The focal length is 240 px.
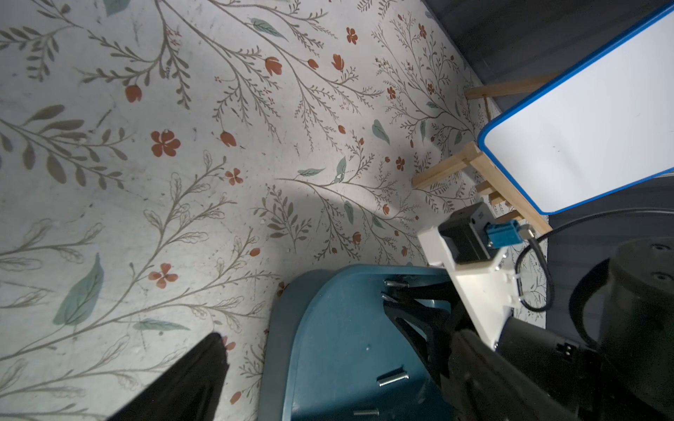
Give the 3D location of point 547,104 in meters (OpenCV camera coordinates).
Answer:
(0.184, -0.086, 0.205)

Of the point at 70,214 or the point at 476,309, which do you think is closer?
the point at 70,214

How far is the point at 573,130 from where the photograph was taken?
0.224 metres

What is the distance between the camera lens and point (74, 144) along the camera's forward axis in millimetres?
130

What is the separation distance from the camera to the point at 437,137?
1.137 feet

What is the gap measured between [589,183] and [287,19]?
37.4 centimetres

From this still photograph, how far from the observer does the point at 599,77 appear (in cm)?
18.6

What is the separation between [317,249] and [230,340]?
0.093 metres

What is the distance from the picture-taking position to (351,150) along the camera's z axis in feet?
0.813

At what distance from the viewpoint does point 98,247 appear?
0.438 ft

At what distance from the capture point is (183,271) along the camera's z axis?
157 millimetres

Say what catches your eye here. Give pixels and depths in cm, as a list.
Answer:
- screws (395,283): 26.2 cm

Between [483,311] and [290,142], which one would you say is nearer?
[483,311]

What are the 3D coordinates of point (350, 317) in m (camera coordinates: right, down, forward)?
(0.014, 0.098, 0.231)

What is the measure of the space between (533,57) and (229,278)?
1.872 ft

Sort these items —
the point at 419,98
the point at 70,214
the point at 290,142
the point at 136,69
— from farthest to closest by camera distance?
the point at 419,98
the point at 290,142
the point at 136,69
the point at 70,214

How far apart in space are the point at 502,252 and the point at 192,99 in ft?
0.801

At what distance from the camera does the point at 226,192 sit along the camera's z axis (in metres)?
0.175
